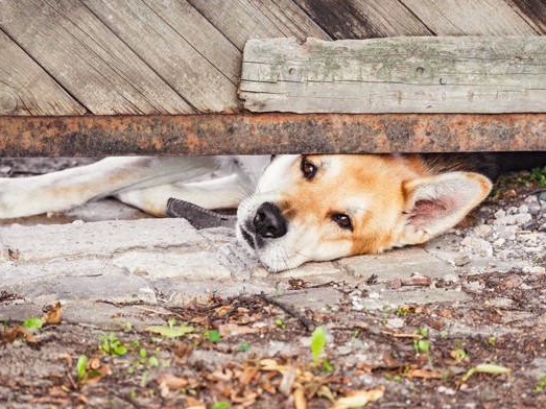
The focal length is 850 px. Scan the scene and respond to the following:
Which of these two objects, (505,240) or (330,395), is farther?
(505,240)

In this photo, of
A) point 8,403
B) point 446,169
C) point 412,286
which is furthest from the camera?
point 446,169

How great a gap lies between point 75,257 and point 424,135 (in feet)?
6.02

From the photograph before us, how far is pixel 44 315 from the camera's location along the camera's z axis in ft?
10.9

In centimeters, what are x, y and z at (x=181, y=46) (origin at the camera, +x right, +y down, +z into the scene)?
(-44, -76, 409)

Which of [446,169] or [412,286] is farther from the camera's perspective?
[446,169]

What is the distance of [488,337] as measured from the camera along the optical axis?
3.31 m

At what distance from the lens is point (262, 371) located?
290 centimetres

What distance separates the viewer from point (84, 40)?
13.2 ft

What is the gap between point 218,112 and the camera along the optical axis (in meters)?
4.19

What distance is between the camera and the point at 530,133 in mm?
4372

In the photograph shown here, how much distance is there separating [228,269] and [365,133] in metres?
0.98

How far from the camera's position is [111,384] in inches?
110

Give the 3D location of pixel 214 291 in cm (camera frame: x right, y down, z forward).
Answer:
(-26, 39, 378)

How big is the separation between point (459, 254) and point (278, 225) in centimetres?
100

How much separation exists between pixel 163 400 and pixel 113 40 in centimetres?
199

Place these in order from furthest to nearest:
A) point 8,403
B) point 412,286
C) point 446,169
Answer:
point 446,169, point 412,286, point 8,403

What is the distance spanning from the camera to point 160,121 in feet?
13.6

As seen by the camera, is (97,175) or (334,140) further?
(97,175)

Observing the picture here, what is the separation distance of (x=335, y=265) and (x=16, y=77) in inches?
72.1

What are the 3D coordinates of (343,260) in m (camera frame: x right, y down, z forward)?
(0.37, 0.29, 4.47)

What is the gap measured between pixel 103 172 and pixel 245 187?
3.01ft

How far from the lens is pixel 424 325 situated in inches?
135
